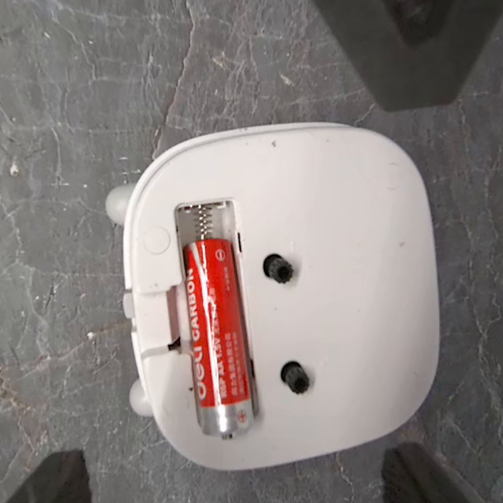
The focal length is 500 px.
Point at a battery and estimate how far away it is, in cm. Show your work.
Location: (222, 381)
Endpoints: (188, 324), (243, 317)
Size in the image = √((243 - 188)² + (324 - 317)²) = 55 px
Physical size ≈ 1.5 cm
Distance from the camera = focal length × physical size / size in the image = 500 × 1.5 / 55 = 13.6 cm
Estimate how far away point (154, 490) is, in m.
0.17
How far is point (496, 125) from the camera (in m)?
0.19
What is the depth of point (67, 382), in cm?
16.8
